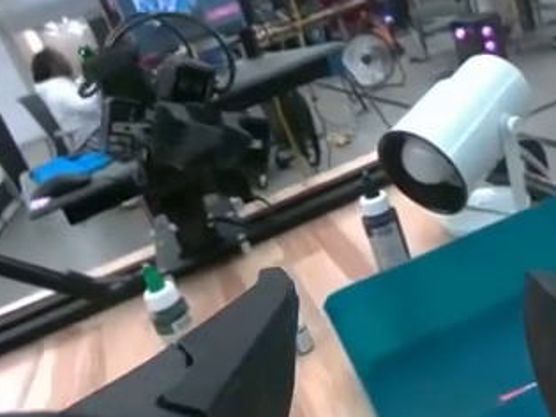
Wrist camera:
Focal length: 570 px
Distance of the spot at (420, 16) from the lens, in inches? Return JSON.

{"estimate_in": 180.8}

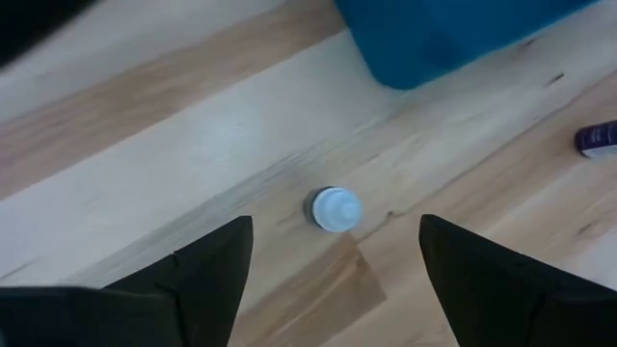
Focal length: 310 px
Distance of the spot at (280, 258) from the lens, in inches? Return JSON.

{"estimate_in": 6.0}

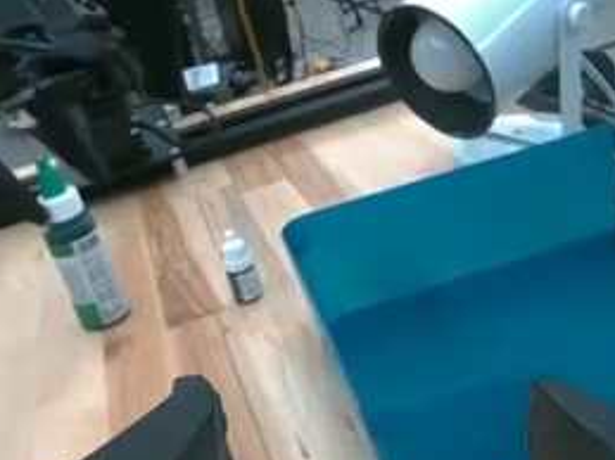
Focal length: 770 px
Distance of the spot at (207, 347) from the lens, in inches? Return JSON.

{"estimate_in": 18.6}

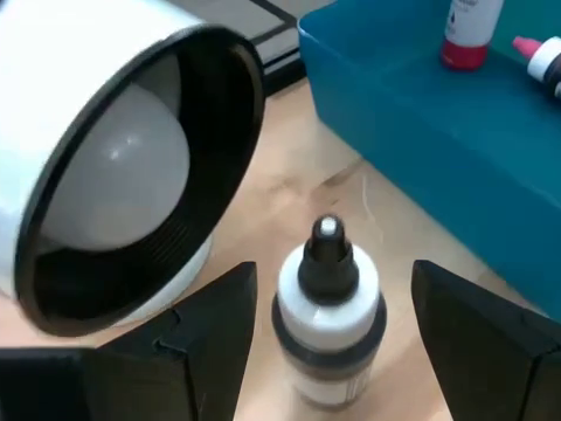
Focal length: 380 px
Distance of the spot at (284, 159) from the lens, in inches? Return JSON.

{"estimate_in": 10.1}

